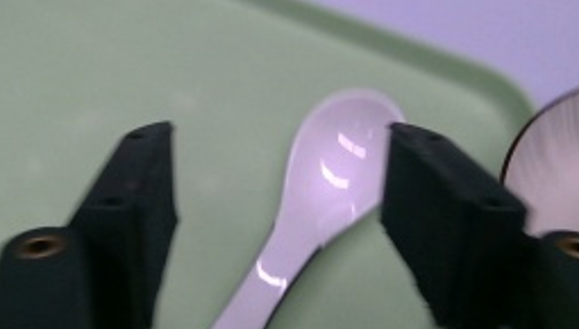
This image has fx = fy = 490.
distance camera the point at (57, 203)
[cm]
26.3 cm

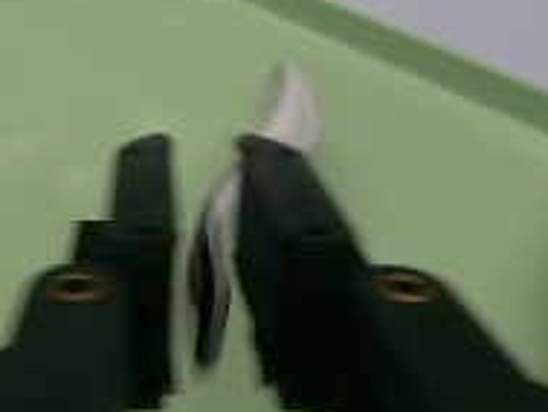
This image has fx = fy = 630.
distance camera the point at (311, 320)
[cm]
8.1 cm

